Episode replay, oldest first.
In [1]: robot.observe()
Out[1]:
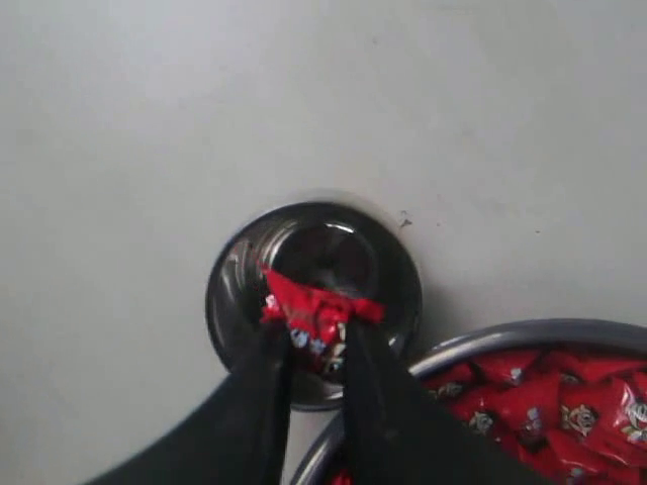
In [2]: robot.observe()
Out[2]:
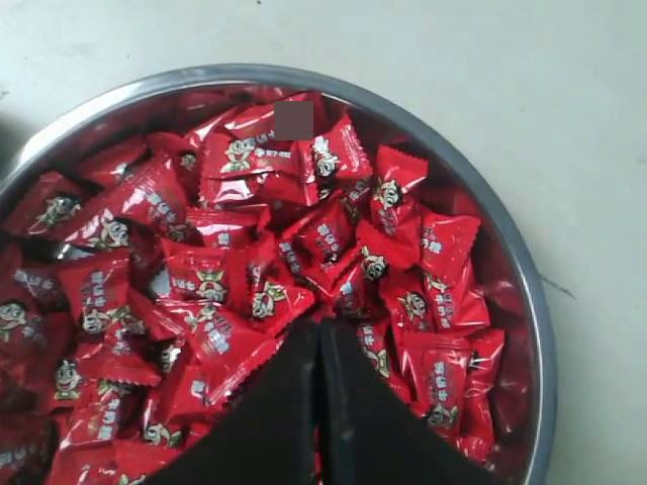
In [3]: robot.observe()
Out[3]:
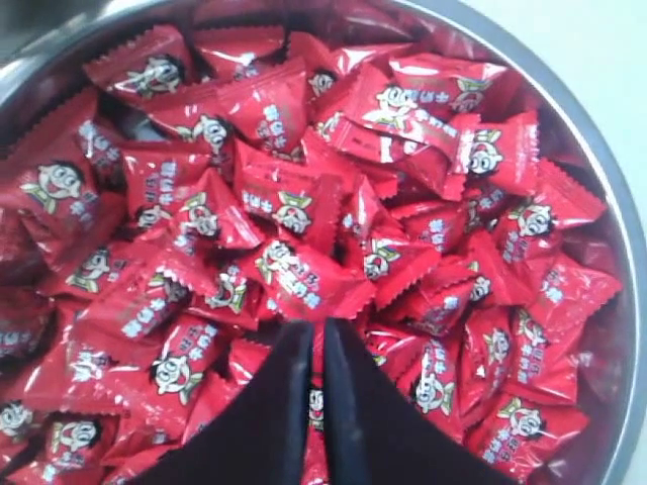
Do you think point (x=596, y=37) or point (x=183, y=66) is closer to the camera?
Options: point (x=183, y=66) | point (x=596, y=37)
point (x=183, y=66)
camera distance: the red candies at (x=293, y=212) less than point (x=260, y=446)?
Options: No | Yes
No
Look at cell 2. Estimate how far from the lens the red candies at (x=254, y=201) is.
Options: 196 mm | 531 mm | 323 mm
196 mm
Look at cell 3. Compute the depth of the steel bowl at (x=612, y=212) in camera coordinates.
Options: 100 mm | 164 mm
164 mm
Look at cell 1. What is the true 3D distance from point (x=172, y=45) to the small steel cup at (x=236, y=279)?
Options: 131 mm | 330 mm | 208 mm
131 mm
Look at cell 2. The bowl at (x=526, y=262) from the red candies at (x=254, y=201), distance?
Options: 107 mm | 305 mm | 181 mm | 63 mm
107 mm
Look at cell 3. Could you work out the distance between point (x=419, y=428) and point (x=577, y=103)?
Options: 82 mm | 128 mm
128 mm
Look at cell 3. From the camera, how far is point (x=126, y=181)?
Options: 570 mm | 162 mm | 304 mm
162 mm
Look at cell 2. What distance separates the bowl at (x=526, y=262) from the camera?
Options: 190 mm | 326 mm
190 mm
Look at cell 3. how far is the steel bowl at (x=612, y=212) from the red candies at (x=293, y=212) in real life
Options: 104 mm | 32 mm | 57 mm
104 mm
